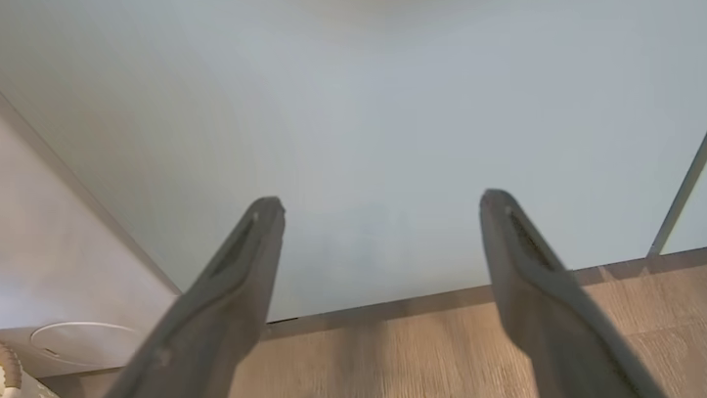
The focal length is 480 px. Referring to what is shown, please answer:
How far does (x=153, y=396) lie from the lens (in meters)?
0.07

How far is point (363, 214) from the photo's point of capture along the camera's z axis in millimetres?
345

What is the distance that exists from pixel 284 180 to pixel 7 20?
0.16m

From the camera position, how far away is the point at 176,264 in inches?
14.77

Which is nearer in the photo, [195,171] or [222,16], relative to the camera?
[222,16]

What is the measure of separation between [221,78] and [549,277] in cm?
20.5

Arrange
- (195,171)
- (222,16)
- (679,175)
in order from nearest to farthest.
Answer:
(222,16)
(195,171)
(679,175)

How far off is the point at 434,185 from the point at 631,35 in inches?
5.92

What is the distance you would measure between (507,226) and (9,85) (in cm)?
25.4

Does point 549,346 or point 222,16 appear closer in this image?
point 549,346

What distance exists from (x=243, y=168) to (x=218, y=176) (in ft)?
0.06

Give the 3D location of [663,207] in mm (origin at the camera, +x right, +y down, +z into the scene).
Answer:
(255, 8, 377)

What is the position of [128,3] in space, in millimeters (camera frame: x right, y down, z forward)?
(-98, -85, 205)

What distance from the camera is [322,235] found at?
36.1cm

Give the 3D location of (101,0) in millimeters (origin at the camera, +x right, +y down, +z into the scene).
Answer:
(-109, -86, 203)

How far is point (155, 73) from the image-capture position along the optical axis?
23.6 cm

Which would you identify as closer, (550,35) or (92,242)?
(550,35)

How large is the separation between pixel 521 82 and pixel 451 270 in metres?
0.21

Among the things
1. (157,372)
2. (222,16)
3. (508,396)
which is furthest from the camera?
(508,396)

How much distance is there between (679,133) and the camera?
305 mm

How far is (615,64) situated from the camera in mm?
252

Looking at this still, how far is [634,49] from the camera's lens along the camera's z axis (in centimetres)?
24.5

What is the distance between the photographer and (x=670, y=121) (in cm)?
29.4
